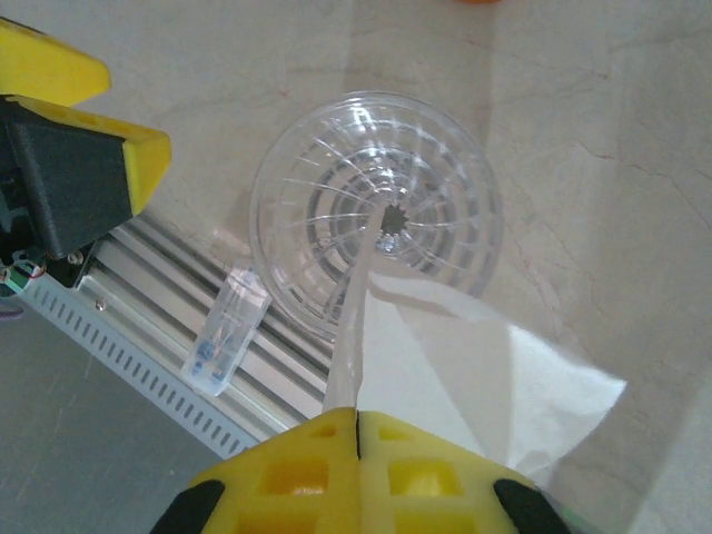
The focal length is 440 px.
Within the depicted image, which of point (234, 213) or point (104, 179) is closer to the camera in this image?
point (104, 179)

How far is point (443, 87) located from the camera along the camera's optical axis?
0.326 m

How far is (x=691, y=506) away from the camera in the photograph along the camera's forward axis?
332 millimetres

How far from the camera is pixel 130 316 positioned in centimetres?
41.7

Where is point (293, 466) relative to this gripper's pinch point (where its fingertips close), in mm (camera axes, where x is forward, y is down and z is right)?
(-22, -3, -11)

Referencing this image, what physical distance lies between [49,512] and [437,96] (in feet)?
1.900

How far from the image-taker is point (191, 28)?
361mm

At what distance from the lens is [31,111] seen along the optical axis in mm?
156

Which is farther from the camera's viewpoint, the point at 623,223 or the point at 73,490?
the point at 73,490

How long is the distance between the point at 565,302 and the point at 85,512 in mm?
524

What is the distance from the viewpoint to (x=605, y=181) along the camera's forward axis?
31.2cm

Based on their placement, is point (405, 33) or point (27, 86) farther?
point (405, 33)

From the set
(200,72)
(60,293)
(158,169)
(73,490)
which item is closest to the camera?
(158,169)

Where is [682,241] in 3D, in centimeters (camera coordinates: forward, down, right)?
(30.7, -1.9, 23.5)

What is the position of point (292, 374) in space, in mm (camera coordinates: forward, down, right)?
(389, 94, -52)

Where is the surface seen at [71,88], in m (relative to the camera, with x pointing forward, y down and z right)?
(0.251, -0.105, -0.162)

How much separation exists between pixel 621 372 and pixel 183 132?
40.5cm

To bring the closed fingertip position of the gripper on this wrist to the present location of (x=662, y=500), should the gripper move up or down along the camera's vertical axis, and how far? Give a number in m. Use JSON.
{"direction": "down", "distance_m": 0.144}

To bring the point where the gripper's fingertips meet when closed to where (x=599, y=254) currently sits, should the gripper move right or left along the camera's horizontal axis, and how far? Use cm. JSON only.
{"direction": "right", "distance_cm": 18.1}

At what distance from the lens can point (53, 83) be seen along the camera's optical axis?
244mm

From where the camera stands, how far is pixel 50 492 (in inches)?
18.52

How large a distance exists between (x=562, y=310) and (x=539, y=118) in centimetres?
14.4

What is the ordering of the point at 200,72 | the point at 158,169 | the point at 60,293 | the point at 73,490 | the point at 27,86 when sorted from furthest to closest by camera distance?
the point at 73,490 > the point at 60,293 > the point at 200,72 > the point at 27,86 > the point at 158,169

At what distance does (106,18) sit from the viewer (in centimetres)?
37.7

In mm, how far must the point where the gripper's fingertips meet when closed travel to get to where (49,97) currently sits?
266

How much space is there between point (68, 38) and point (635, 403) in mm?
565

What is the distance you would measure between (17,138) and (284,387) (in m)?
0.292
